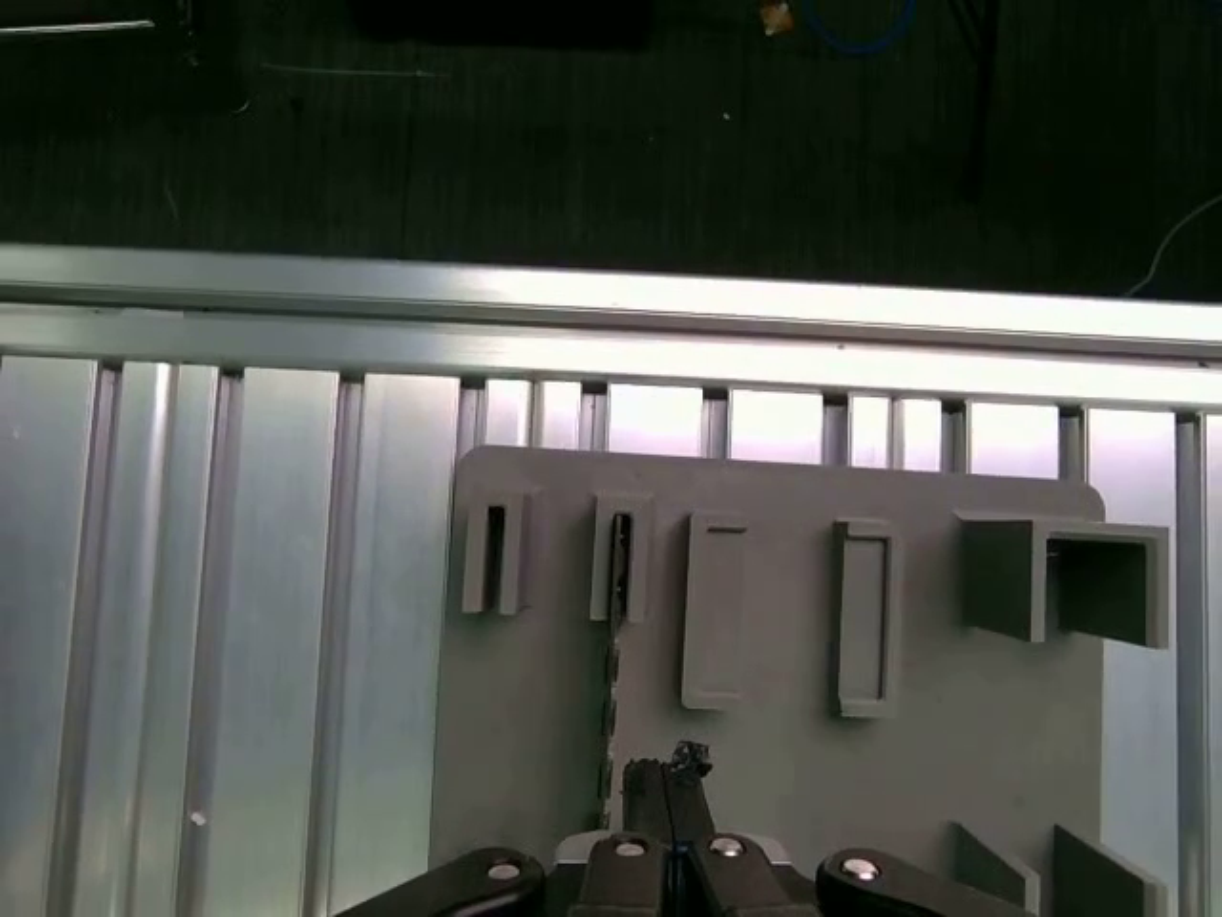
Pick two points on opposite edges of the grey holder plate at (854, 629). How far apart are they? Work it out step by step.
Physical span ≈ 20.8 cm
Edges: (441, 656), (1101, 697)
Apparent span = √((1101 - 441)² + (697 - 656)²) = 661 px
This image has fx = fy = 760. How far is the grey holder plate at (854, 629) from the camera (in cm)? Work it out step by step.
Depth = focal length · physical span / apparent span = 760 · 20.8 / 661 = 23.9 cm
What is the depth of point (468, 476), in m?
0.238
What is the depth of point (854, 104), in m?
1.097
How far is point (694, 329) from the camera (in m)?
0.250
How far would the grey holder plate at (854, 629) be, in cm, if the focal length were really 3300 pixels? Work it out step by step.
Depth = focal length · physical span / apparent span = 3300 · 20.8 / 661 = 103.8 cm
